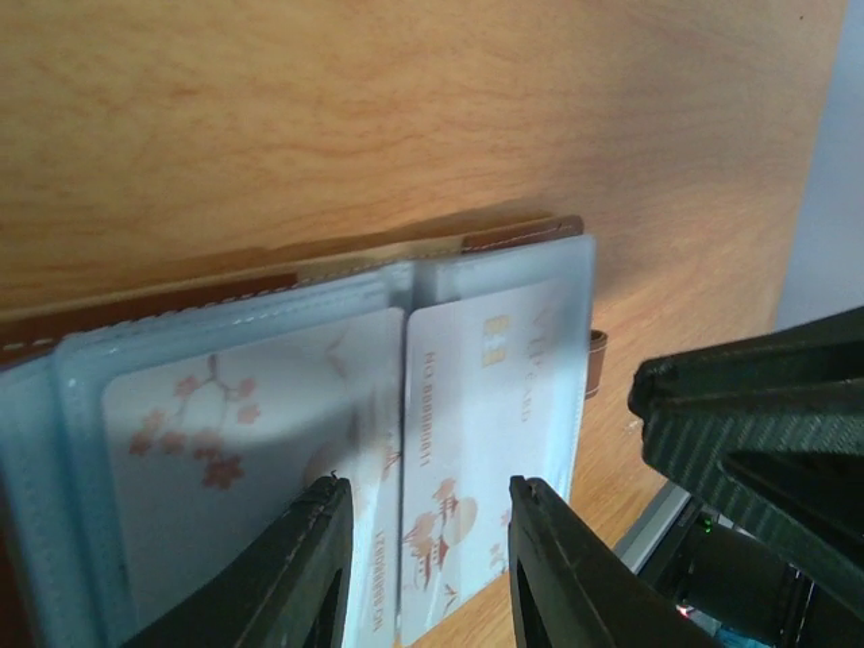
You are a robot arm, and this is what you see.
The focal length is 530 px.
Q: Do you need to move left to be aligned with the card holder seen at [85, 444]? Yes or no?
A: Yes.
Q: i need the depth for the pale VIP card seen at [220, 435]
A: 3.0in.
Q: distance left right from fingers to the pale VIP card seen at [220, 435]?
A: Left by 1.2in.
